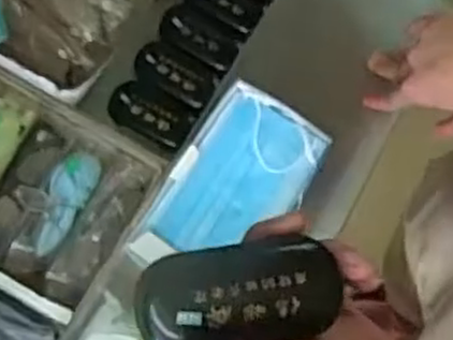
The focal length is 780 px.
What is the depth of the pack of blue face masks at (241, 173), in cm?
67.9
